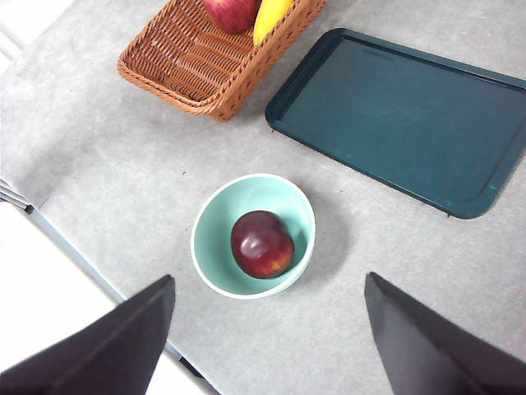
Question: will need to grip the plum, how wide is it
(Unit: inches) No need to be exact.
Answer: 2 in

Question: Depth-wise, which is further back, the bowl or the plum?
Answer: the bowl

